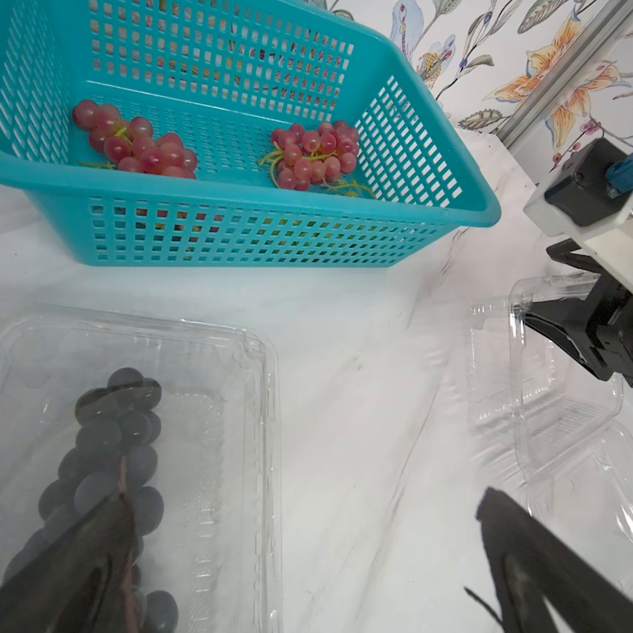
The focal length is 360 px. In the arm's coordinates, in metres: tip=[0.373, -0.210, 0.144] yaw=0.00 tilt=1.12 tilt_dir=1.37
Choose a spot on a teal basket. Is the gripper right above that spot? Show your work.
Teal basket: pixel (225, 69)
Spot straight below the gripper: (216, 548)
Error right in the picture ≈ -0.055 m (measured parallel to the ground, though from here the point appears right of the landing spot)
Error up in the picture ≈ 0.374 m
Picture right, in the arm's axes = (cos(yaw), sin(yaw)) = (cos(0.00), sin(0.00)) = (1.000, 0.000)
Picture up, in the arm's axes = (-sin(yaw), cos(yaw)) = (0.000, 1.000)
Move = error right × picture right + error up × picture up = -0.055 × (1.000, 0.000) + 0.374 × (0.000, 1.000) = (-0.055, 0.374) m
New position = tip + move = (0.373, -0.210) + (-0.055, 0.374) = (0.318, 0.164) m
Length of the move = √((-0.055)² + 0.374²) = 0.378 m
Lined up (within 0.02 m)? 0.378 ≥ 0.02, so no
